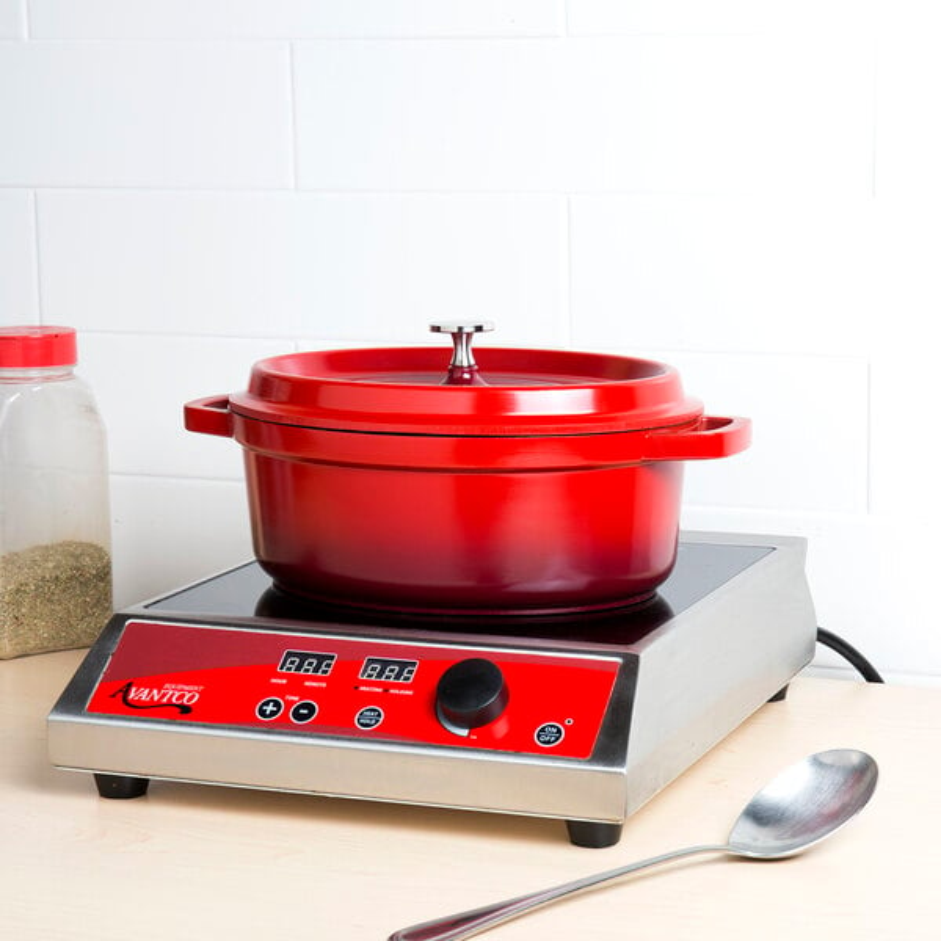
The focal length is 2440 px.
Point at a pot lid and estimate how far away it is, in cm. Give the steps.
Pixel: (466, 392)
Endpoints: (231, 397), (701, 406)
Apparent size = √((701 - 231)² + (406 - 397)²) = 470 px
True size ≈ 25.1 cm
Depth = focal length · true size / apparent size = 2440 · 25.1 / 470 = 130.3 cm
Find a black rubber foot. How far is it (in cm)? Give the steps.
Pixel: (593, 833)
Endpoints: (568, 830), (620, 836)
Apparent size = √((620 - 568)² + (836 - 830)²) = 52 px
True size ≈ 2.7 cm
Depth = focal length · true size / apparent size = 2440 · 2.7 / 52 = 126.7 cm
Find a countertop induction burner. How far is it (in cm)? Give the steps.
Pixel: (444, 690)
Endpoints: (49, 715), (808, 659)
Apparent size = √((808 - 49)² + (715 - 659)²) = 761 px
True size ≈ 40.0 cm
Depth = focal length · true size / apparent size = 2440 · 40.0 / 761 = 128.3 cm
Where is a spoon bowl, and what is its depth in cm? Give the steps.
Pixel: (803, 805)
Endpoints: (730, 852), (874, 761)
Apparent size = √((874 - 730)² + (852 - 761)²) = 170 px
True size ≈ 8.9 cm
Depth = focal length · true size / apparent size = 2440 · 8.9 / 170 = 127.7 cm
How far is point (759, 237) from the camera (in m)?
1.581
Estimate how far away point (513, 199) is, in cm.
164.0
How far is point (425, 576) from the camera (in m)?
1.301
